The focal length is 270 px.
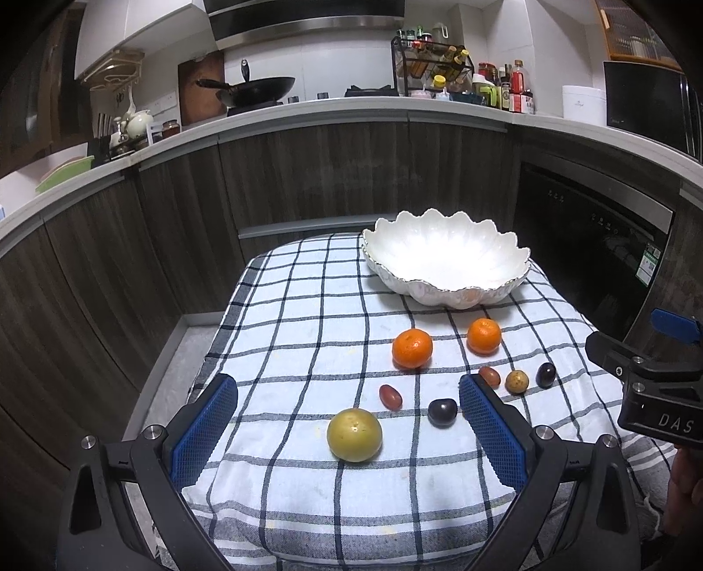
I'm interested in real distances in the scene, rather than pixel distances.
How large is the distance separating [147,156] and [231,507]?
0.991 m

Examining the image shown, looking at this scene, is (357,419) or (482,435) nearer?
(482,435)

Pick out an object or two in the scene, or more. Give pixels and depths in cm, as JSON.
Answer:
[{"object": "small red grape", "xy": [390, 397], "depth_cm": 25.1}, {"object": "yellow-green fruit", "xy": [354, 434], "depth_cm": 19.5}, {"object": "dark plum", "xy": [442, 412], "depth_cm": 22.4}, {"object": "checked cloth", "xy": [286, 334], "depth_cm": 35.4}]

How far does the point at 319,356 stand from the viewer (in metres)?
0.320

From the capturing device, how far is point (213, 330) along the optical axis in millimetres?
1067

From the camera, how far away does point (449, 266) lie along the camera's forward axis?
0.466 meters

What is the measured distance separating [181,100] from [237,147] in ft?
2.600

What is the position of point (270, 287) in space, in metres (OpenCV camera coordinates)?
(-0.132, -0.021, 0.448)

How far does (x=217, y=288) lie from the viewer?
38.86 inches

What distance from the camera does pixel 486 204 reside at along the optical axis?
2.729ft

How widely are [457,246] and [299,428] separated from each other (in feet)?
1.438

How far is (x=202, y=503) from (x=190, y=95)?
5.174 ft

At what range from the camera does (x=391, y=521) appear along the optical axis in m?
0.159

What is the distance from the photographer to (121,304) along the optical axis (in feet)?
2.142

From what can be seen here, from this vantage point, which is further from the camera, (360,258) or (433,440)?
(360,258)

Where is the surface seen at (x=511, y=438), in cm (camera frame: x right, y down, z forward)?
(5.0, 4.3, 6.4)

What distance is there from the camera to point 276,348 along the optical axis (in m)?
0.334

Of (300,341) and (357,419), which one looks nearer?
(357,419)
